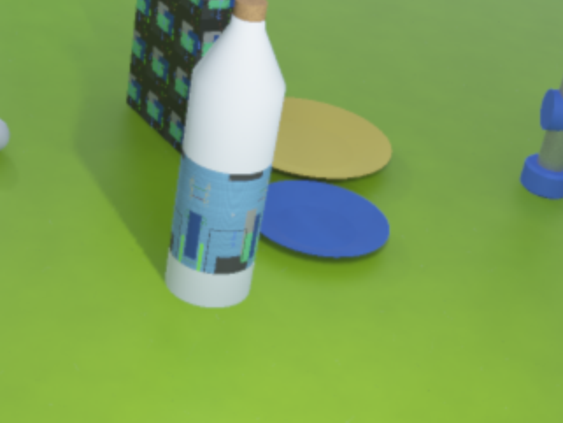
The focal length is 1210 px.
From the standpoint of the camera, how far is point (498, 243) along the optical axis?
144.9 centimetres

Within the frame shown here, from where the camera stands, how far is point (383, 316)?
1.27 meters

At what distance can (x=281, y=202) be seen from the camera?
1.43 meters

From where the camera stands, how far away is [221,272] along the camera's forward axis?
1.21 meters

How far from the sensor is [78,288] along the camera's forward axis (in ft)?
4.02

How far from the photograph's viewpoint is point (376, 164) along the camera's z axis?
154.0 centimetres

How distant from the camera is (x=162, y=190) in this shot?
1.43m

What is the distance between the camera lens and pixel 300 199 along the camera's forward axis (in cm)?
144.5
